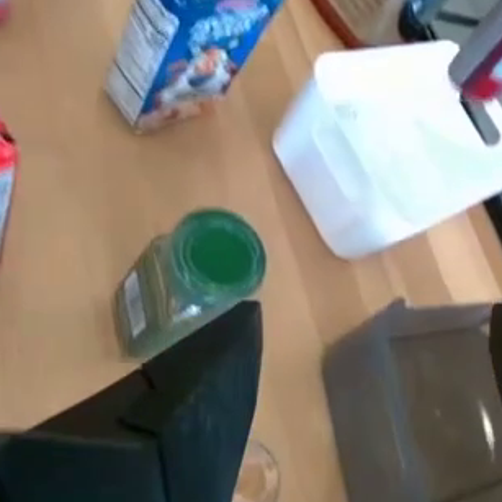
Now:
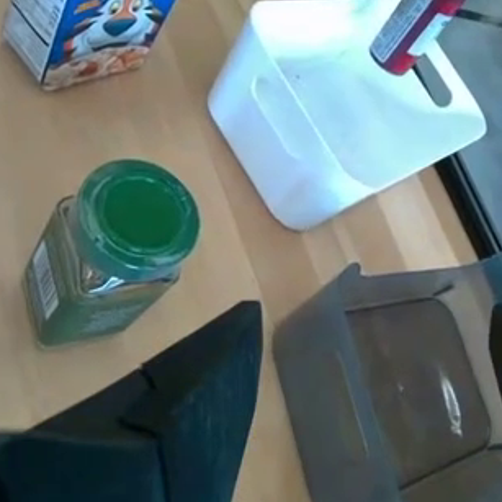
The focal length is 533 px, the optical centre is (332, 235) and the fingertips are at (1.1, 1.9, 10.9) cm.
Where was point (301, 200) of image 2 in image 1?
[354, 234]
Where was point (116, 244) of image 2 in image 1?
[199, 280]
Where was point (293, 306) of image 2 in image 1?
[342, 331]
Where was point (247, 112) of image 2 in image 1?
[308, 153]
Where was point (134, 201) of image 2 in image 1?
[215, 246]
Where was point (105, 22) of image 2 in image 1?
[189, 76]
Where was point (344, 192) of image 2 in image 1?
[394, 229]
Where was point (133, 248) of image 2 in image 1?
[212, 284]
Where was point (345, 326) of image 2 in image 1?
[389, 351]
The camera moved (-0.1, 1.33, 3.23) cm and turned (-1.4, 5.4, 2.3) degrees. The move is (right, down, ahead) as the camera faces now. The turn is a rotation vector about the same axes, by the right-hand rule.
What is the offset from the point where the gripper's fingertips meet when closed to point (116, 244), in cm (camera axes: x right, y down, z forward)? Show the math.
Match in image 1: (199, 280)
Lens distortion: small
With the camera's turn undone = (199, 280) rotated by (1.4, -5.4, -2.3) degrees = (146, 274)
Disparity in x = 146 - 116 = 30 px
Pixels from centre = 146 - 332 = -186 px
Depth = (focal length * move right - pixels from centre * move ahead) / disparity = (533 * (-0.1) - (-186) * 3.23) / 30 = (-53.3 - (-600.78)) / 30 = 547.48 / 30 = 18.2 cm
Right of the camera = (x - centre x) * depth / focal length = (116 - 332) * 18.2 / 533 = -7.4 cm
Down from the camera = (y - centre y) * depth / focal length = (244 - 235) * 18.2 / 533 = 0.3 cm
Offset = (right, down, depth) - fingertips = (-7.4, 0.3, 18.2) - (1.1, 1.9, 10.9) = (-8.5, -1.6, 7.3) cm
If I closed now, would that point be between the fingertips? no
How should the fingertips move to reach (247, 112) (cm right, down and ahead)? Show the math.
Match in image 1: (308, 153)
Lens distortion: small
With the camera's turn undone = (308, 153) rotated by (1.4, -5.4, -2.3) degrees = (254, 141)
Disparity in y = 141 - 112 = 29 px
Pixels from centre = 141 - 235 = -94 px
Depth = (focal length * move down - pixels from centre * move ahead) / disparity = (533 * 1.33 - (-94) * 3.23) / 29 = (708.89 - (-303.62)) / 29 = 1012.51 / 29 = 34.9 cm
Right of the camera = (x - centre x) * depth / focal length = (247 - 332) * 34.9 / 533 = -5.6 cm
Down from the camera = (y - centre y) * depth / focal length = (112 - 235) * 34.9 / 533 = -8.1 cm
Offset = (right, down, depth) - fingertips = (-5.6, -8.1, 34.9) - (1.1, 1.9, 10.9) = (-6.7, -10.0, 24.0) cm
If I closed now, would that point be between the fingertips? no
